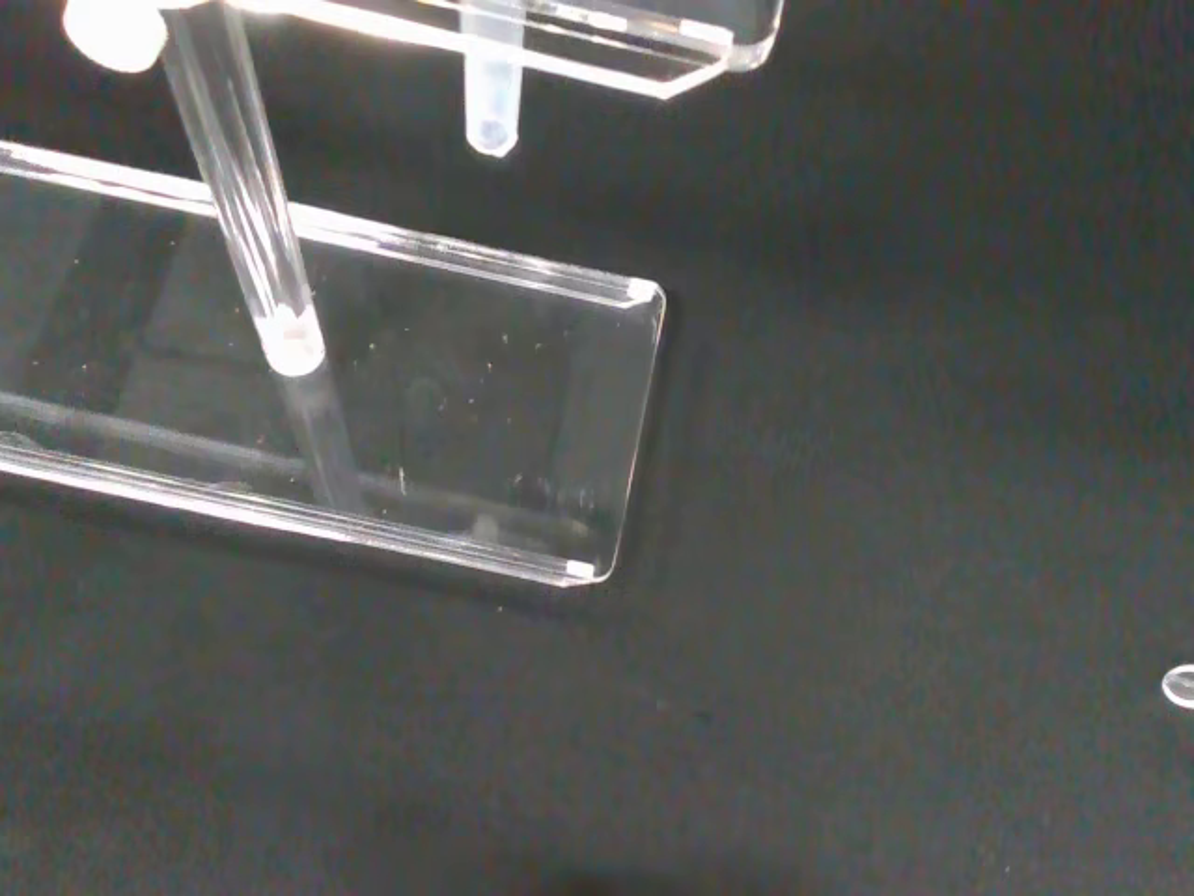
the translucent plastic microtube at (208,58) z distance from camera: 209 mm
